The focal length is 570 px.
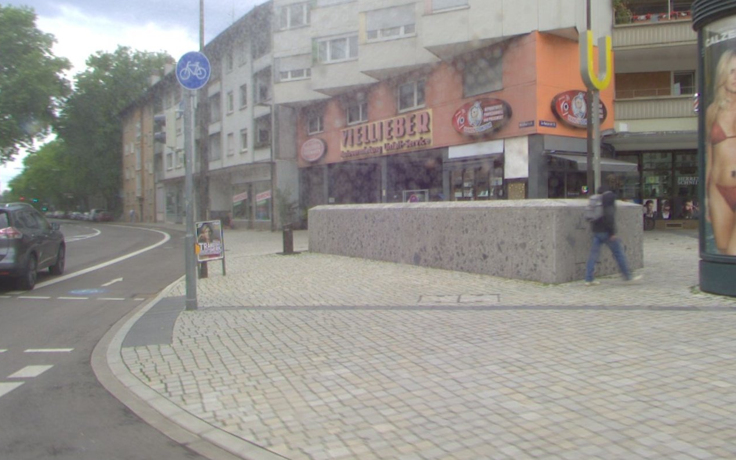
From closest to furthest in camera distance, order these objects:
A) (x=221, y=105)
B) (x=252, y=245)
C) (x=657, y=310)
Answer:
(x=657, y=310)
(x=252, y=245)
(x=221, y=105)

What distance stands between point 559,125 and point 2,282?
16.9 meters

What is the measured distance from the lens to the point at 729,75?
322 inches

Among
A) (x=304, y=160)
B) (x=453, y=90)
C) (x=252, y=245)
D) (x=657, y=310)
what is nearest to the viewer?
(x=657, y=310)

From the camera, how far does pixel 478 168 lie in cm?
2095

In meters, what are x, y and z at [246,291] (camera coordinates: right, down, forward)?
(-2.27, 1.10, 10.83)

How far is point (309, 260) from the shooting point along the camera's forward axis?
50.1ft

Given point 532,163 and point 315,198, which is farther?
point 315,198

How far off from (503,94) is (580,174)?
14.8 feet

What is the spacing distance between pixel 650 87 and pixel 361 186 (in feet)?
59.7

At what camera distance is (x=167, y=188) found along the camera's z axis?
5491cm

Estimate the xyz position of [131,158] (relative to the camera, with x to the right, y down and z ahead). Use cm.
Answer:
(-2786, -813, 6781)

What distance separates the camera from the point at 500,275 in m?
11.1

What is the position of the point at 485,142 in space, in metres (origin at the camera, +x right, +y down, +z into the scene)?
(4.42, -3.16, 21.21)

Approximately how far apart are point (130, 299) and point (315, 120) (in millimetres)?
23700

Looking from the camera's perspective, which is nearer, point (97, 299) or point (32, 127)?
point (97, 299)

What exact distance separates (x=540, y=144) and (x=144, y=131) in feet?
173

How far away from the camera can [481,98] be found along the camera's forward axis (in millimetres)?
21162

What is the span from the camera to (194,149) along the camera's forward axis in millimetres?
47263

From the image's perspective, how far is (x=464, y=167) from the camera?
21.6 m

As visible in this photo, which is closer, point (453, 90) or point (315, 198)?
point (453, 90)

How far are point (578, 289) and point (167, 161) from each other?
51003 mm

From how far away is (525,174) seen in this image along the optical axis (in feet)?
64.6
